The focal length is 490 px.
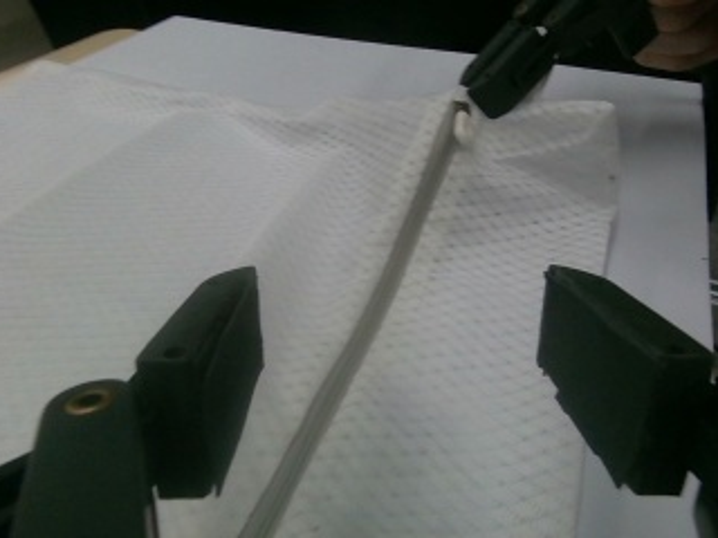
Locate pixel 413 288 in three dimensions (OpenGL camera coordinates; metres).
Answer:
(0.024, -0.008, -0.216)

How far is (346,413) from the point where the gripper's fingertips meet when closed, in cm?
7.4

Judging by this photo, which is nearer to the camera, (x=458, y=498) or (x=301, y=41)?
(x=458, y=498)

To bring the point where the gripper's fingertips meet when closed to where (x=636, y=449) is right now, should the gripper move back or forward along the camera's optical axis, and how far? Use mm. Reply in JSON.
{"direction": "back", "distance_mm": 40}

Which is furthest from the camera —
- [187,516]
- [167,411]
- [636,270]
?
[636,270]

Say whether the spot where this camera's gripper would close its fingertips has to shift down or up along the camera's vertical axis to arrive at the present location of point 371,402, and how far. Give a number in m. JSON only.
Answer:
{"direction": "down", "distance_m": 0.040}

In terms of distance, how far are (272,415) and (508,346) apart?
0.094 meters

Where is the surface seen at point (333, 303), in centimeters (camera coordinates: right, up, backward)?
(-1.1, -1.5, -21.1)

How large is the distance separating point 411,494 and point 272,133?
0.796 ft

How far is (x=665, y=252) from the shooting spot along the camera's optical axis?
23.2 cm

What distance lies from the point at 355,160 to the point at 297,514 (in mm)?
202

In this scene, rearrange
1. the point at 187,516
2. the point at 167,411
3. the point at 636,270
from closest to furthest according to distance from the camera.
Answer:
the point at 167,411 < the point at 187,516 < the point at 636,270

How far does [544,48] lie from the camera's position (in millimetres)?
221

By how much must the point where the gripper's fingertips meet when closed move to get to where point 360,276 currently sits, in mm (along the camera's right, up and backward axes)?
(-8, 4, -109)

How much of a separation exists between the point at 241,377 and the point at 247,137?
0.257m

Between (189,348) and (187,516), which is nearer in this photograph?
(189,348)

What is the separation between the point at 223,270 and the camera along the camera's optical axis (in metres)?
0.229

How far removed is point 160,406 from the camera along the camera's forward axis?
0.226ft

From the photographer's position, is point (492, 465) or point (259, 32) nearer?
point (492, 465)

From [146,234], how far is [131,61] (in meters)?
0.248

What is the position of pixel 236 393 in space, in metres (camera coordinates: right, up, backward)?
(-0.022, -0.022, -0.086)

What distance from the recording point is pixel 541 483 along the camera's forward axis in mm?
155

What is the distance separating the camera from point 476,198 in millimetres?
261

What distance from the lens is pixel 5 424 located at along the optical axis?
17.3 centimetres

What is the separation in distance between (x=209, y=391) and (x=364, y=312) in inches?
5.40

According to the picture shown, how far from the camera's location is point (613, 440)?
7.9 cm

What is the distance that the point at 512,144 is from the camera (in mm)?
290
